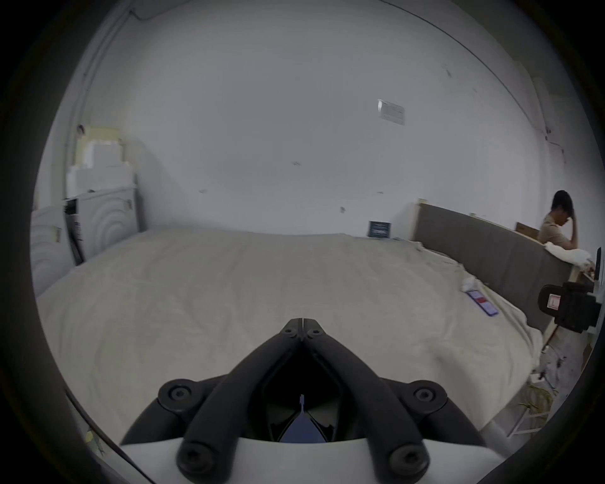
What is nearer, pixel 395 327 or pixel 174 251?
pixel 395 327

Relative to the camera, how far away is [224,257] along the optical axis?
719 millimetres

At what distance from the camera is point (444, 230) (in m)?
0.857

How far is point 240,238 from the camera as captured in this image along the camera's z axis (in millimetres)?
996

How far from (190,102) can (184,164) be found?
48.6cm

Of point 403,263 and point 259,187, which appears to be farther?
point 259,187

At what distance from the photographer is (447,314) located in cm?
42.9

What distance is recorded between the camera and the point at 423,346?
332 millimetres

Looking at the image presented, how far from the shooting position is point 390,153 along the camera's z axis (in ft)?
3.548

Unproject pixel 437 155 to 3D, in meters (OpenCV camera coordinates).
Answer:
(1.105, -0.720, 1.081)

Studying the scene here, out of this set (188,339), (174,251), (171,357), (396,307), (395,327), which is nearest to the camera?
(171,357)

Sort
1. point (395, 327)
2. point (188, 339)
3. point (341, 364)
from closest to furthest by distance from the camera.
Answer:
point (341, 364) < point (188, 339) < point (395, 327)

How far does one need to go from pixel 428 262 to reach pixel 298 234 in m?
0.836

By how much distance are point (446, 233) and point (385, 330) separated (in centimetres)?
82.7

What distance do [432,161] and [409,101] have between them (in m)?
0.520

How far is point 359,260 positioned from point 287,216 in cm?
59.4

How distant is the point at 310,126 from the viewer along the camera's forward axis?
3.296 feet

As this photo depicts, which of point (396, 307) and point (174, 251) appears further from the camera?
point (174, 251)

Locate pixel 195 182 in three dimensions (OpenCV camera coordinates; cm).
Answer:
(-76.3, -42.4, 107.0)

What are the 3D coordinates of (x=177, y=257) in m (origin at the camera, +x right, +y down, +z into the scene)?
(-0.550, 0.067, 0.660)

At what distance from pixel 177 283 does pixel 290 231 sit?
32.74 inches

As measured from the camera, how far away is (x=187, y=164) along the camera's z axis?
1020 mm

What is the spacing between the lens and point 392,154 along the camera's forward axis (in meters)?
1.082
